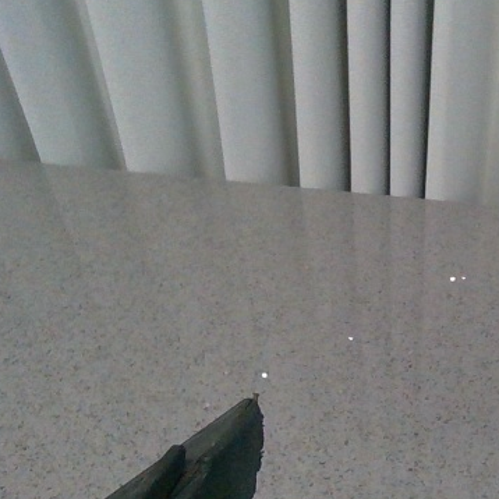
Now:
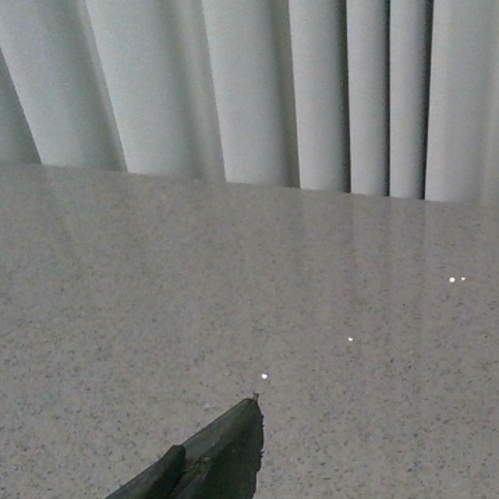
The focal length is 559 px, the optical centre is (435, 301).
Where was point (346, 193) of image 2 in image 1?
[346, 191]
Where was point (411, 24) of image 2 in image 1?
[412, 22]
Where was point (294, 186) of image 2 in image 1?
[294, 184]
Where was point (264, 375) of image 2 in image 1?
[264, 374]
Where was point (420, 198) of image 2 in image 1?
[420, 197]
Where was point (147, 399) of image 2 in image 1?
[146, 398]
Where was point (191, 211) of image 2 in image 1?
[191, 209]
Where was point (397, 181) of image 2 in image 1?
[398, 180]
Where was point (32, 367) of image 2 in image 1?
[32, 366]
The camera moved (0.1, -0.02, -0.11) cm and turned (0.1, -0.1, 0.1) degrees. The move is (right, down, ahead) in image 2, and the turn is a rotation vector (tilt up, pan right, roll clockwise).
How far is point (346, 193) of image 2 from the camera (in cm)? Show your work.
In image 1: (346, 191)
Lens distortion: small
Corrected for the turn = (346, 191) rotated by (-0.1, 0.1, -0.1) degrees = (347, 192)
Shift in x = 347 - 346 = 1 px, too small to triangulate
Depth: about 75.4 cm
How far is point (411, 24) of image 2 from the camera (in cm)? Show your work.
In image 1: (412, 22)
Lens distortion: small
Corrected for the turn = (412, 22) rotated by (-0.1, 0.1, -0.1) degrees = (413, 23)
Shift in x = 413 - 411 = 2 px, too small to triangulate
Depth: about 61.1 cm
